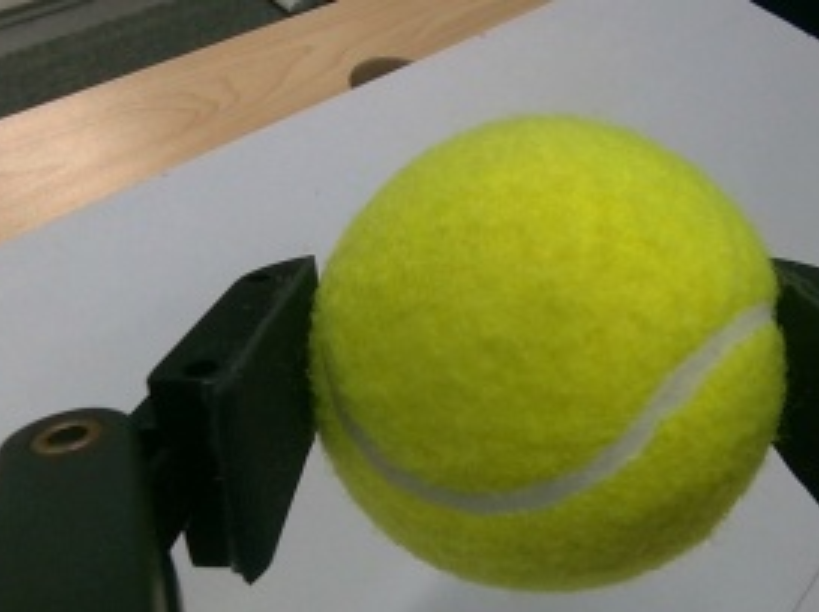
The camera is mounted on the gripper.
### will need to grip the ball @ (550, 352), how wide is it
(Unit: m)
Around 0.055 m across.

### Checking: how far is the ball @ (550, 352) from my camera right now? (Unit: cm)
6.1 cm, roughly.

